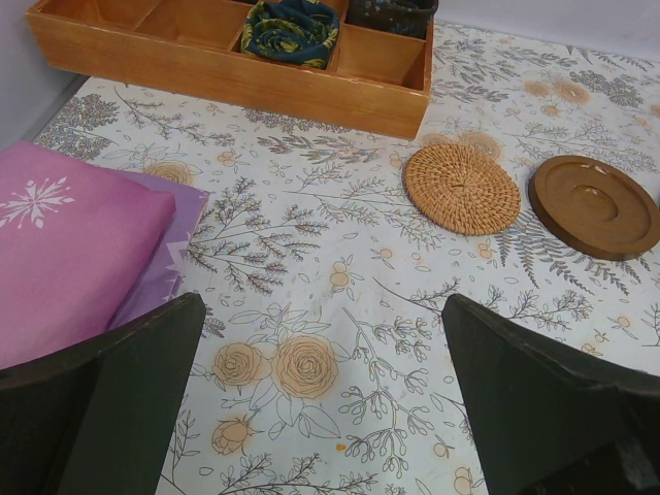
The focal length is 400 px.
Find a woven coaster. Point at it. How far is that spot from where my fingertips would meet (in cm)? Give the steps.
Where the fingertips would meet: pixel (322, 303), depth ≈ 14.9 cm
Woven coaster: pixel (459, 188), depth ≈ 33.2 cm
Forward = object depth − fingertip depth = 33.2 − 14.9 = 18.3 cm
Right of the fingertips ≈ 10.9 cm
Down from the fingertips ≈ -7.2 cm
Straight-line distance = √(forward² + right² + down²) = √(18.3² + 10.9² + (-7.2)²) = 22.5 cm
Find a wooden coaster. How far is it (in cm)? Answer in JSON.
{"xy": [588, 201], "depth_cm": 34.4}
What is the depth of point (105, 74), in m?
0.36
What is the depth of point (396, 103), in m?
0.34
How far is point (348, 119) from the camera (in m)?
0.36
